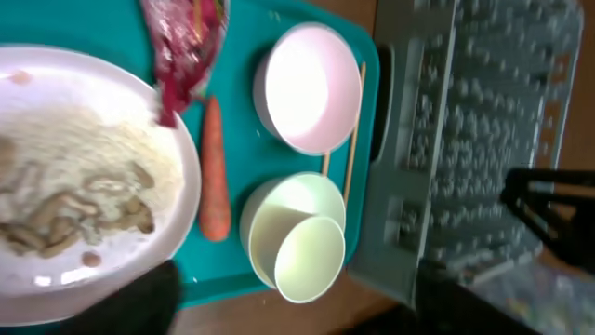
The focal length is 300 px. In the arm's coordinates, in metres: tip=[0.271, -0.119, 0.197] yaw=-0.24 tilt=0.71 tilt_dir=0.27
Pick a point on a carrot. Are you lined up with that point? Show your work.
Carrot: at (214, 209)
Going straight down, the gripper lands at: (156, 181)
Offset right in the image ~ 0.043 m
Offset up in the image ~ -0.028 m
Image right, in the arm's axes = (cos(yaw), sin(yaw)) = (cos(-0.24), sin(-0.24)) = (0.971, -0.238)
Image up, in the arm's axes = (-sin(yaw), cos(yaw)) = (0.238, 0.971)
Move = offset right * image right + offset up * image up = 0.043 * (0.971, -0.238) + (-0.028) * (0.238, 0.971) = (0.035, -0.037) m
New position = tip + move = (0.271, -0.119) + (0.035, -0.037) = (0.306, -0.156) m
Length of the move = sqrt(0.035**2 + (-0.037)**2) = 0.051 m
Lined up (within 0.02 m)? 0.051 >= 0.02, so no
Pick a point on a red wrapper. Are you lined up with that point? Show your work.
Red wrapper: at (187, 22)
Going straight down, the gripper lands at: (156, 181)
Offset right in the image ~ 0.027 m
Offset up in the image ~ 0.127 m
Image right, in the arm's axes = (cos(yaw), sin(yaw)) = (cos(-0.24), sin(-0.24)) = (0.971, -0.238)
Image up, in the arm's axes = (-sin(yaw), cos(yaw)) = (0.238, 0.971)
Move = offset right * image right + offset up * image up = 0.027 * (0.971, -0.238) + 0.127 * (0.238, 0.971) = (0.056, 0.117) m
New position = tip + move = (0.271, -0.119) + (0.056, 0.117) = (0.327, -0.002) m
Length of the move = sqrt(0.056**2 + 0.117**2) = 0.130 m
Lined up (within 0.02 m)? 0.130 >= 0.02, so no
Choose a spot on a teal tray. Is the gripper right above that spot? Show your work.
Teal tray: at (98, 28)
Going straight down, the gripper lands at: (156, 181)
Offset right in the image ~ -0.033 m
Offset up in the image ~ 0.115 m
Image right, in the arm's axes = (cos(yaw), sin(yaw)) = (cos(-0.24), sin(-0.24)) = (0.971, -0.238)
Image up, in the arm's axes = (-sin(yaw), cos(yaw)) = (0.238, 0.971)
Move = offset right * image right + offset up * image up = -0.033 * (0.971, -0.238) + 0.115 * (0.238, 0.971) = (-0.005, 0.120) m
New position = tip + move = (0.271, -0.119) + (-0.005, 0.120) = (0.266, 0.001) m
Length of the move = sqrt((-0.005)**2 + 0.120**2) = 0.120 m
Lined up (within 0.02 m)? 0.120 >= 0.02, so no
